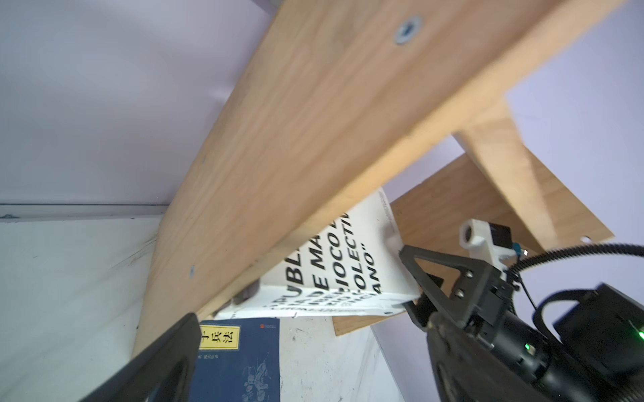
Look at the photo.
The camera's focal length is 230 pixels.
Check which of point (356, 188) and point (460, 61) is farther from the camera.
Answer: Point (356, 188)
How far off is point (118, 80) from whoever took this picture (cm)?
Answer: About 24.0 cm
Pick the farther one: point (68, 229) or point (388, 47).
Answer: Point (68, 229)
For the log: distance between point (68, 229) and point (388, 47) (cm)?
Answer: About 44.8 cm
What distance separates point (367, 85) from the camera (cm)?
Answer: About 8.8 cm
